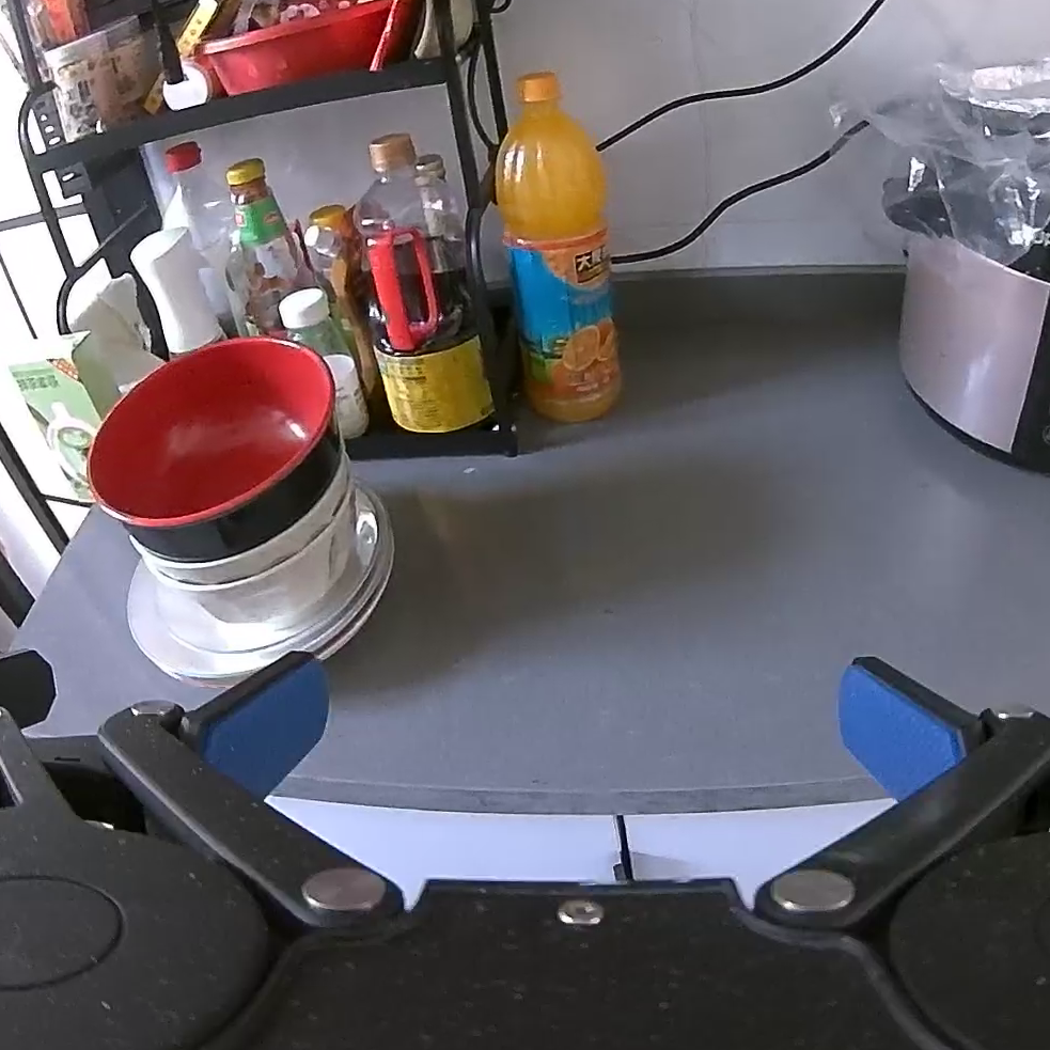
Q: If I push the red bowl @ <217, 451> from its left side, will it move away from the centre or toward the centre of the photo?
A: Toward the centre
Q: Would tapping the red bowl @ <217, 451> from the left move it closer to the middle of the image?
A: Yes
